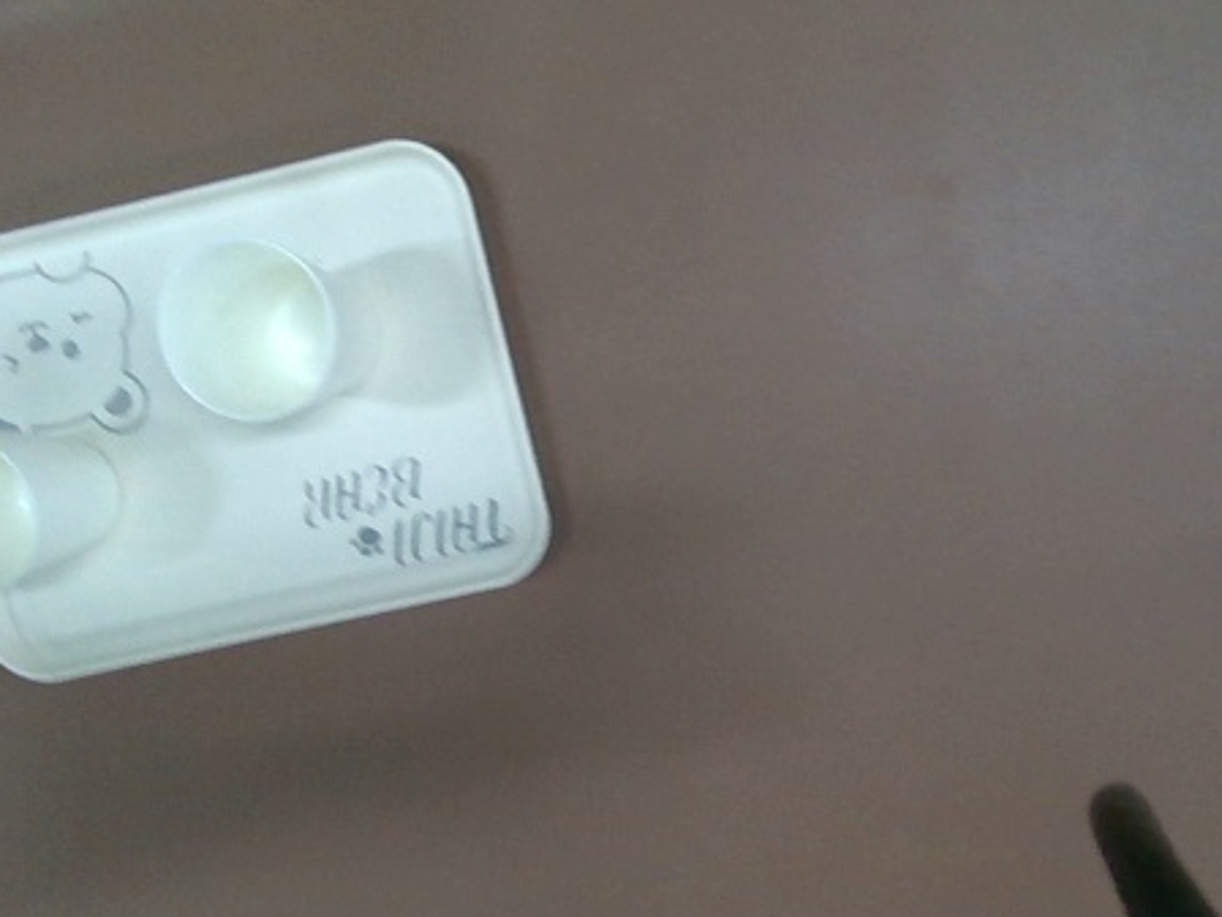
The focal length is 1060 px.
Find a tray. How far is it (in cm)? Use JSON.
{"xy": [390, 499], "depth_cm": 53.7}
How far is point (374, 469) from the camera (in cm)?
53.5
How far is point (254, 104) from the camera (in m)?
0.509
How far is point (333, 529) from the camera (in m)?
0.541
